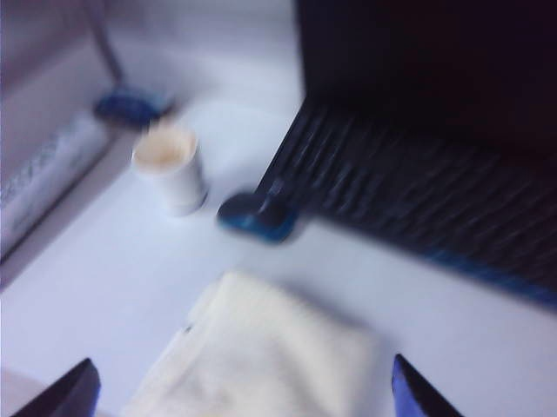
**Estimate depth: the cloth near (258, 354). (Unit: centimeters)**
33.1

